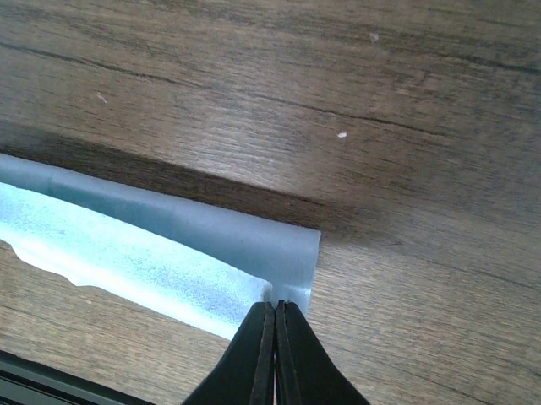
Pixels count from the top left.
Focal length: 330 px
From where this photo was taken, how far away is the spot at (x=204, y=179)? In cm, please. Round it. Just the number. 12
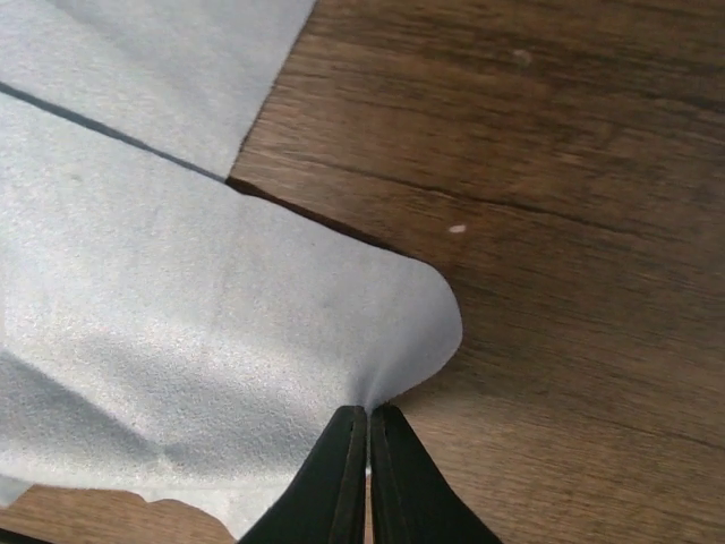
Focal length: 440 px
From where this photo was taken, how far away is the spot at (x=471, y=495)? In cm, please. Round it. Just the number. 11
